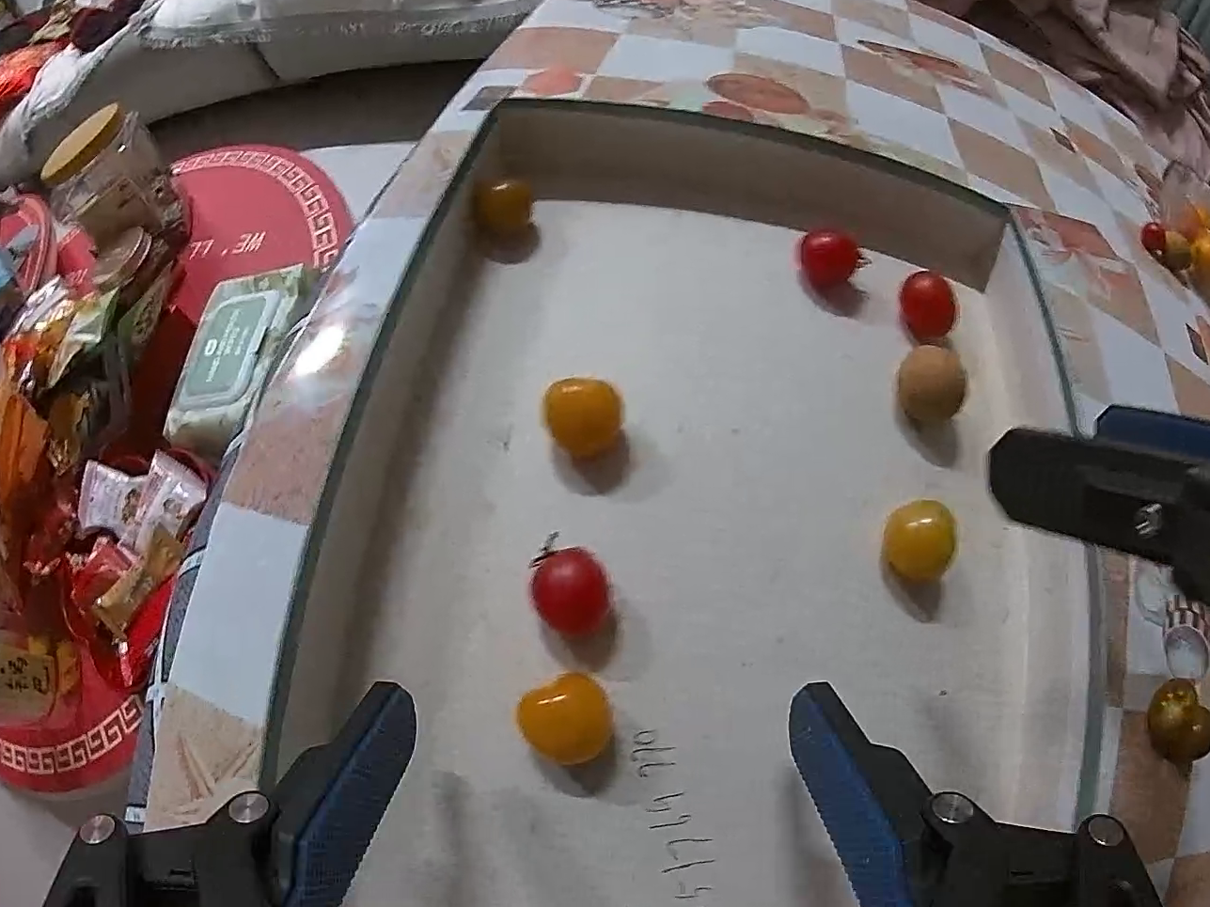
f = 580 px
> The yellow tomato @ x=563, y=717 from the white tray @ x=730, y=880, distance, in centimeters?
6.4 centimeters.
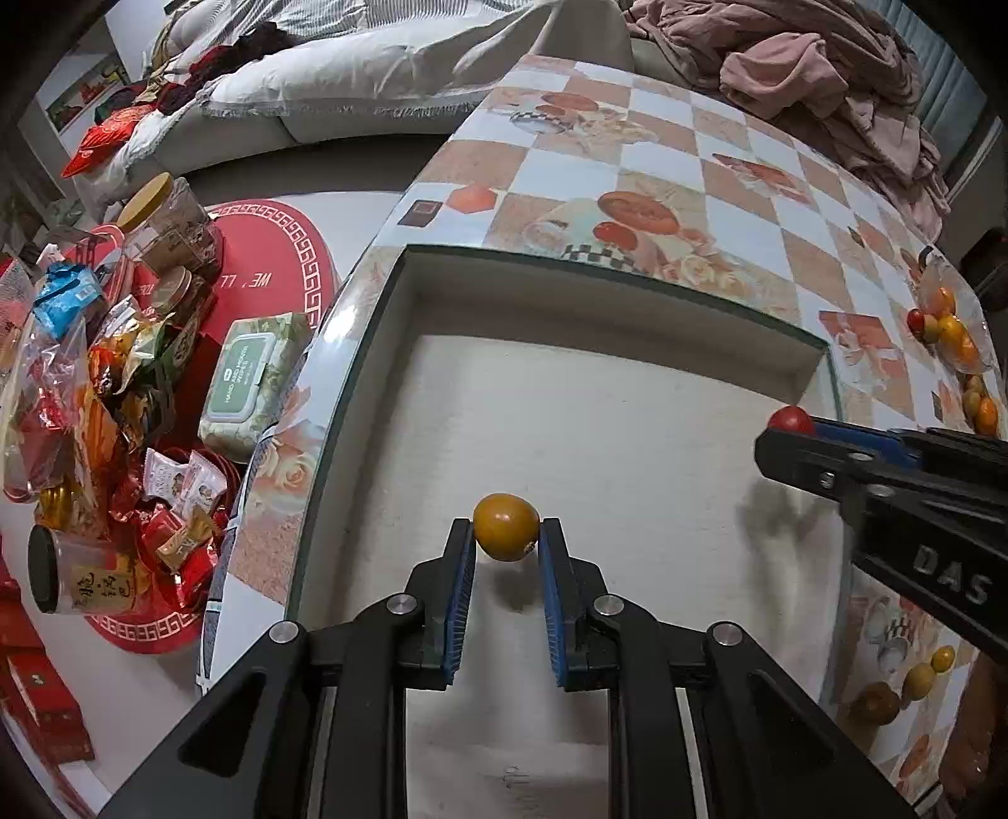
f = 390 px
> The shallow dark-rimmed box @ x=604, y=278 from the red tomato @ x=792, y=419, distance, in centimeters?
9.6 centimeters.
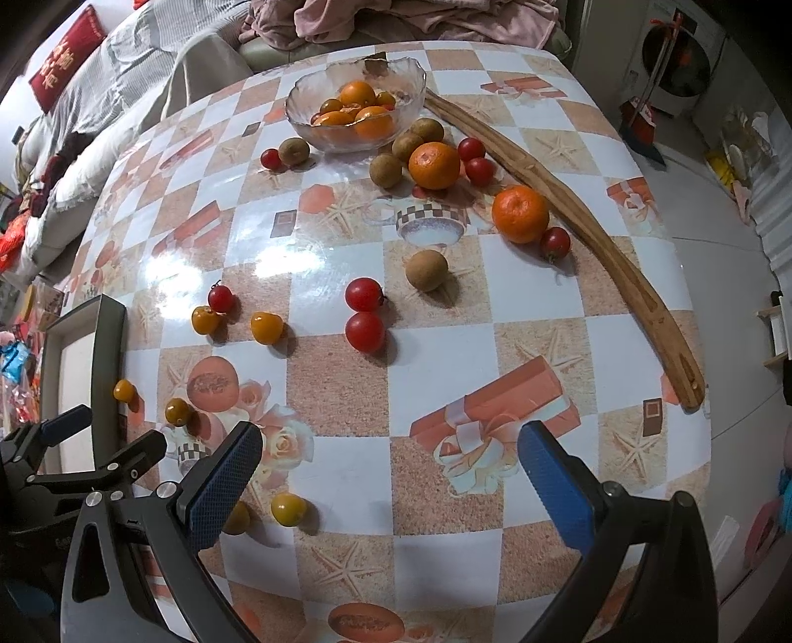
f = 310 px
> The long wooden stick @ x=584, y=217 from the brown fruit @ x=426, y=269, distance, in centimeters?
12.9 centimeters.
